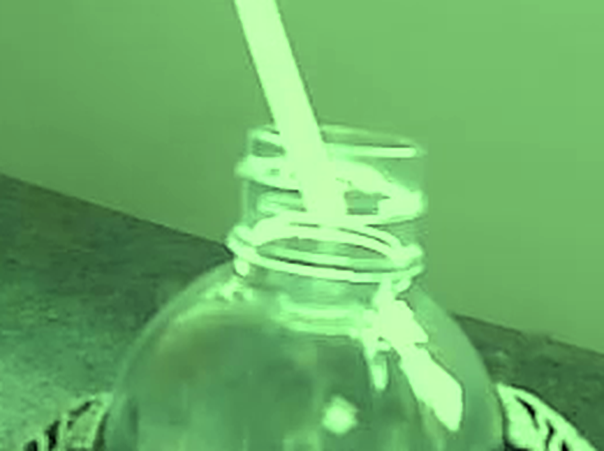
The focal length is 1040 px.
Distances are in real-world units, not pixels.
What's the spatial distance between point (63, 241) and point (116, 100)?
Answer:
0.085 m
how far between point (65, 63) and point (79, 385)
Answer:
0.225 m
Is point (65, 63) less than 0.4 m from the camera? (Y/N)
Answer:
N
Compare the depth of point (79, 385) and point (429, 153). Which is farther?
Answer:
point (429, 153)
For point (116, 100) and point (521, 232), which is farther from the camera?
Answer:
point (116, 100)
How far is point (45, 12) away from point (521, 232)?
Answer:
0.284 m
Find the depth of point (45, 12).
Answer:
0.573 m
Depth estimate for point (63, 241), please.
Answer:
0.541 m
